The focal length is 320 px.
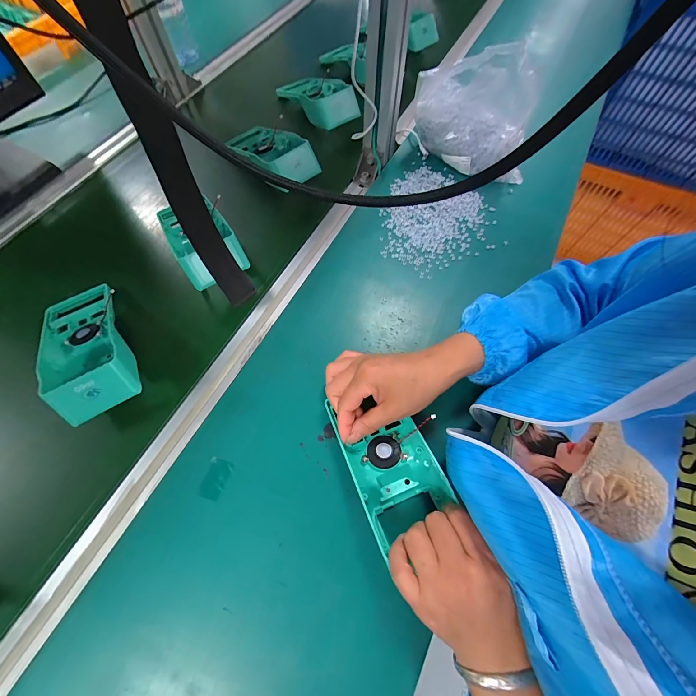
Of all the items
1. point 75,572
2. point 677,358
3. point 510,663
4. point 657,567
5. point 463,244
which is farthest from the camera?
point 463,244

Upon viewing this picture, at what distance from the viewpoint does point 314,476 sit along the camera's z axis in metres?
0.34

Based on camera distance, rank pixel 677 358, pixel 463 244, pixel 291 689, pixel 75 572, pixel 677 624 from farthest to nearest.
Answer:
pixel 463 244, pixel 75 572, pixel 291 689, pixel 677 358, pixel 677 624

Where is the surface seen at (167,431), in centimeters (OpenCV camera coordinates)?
(-20.5, 9.4, 36.0)

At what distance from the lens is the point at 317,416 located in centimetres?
36.6

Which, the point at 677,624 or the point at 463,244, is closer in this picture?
the point at 677,624

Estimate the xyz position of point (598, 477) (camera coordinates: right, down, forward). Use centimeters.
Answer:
(16.6, 8.6, 21.2)

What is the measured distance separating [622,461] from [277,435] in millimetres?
297

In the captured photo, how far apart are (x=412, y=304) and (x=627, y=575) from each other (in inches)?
12.85

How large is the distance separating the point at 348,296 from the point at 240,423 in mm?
209

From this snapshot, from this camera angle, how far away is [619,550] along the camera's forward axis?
175 mm

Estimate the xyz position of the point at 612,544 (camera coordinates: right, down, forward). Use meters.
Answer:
(0.147, 0.109, 0.177)

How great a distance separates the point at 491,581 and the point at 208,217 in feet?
1.12

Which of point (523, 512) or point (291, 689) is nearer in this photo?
point (523, 512)

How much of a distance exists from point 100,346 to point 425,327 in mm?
406

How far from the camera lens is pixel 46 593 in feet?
0.98

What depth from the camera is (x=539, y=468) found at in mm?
236

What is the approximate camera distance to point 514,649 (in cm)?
23.2

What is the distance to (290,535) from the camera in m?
0.32

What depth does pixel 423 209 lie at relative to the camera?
493mm

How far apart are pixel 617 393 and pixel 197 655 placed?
399 mm

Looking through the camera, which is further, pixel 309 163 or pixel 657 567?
pixel 309 163

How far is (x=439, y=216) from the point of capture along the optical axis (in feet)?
1.61
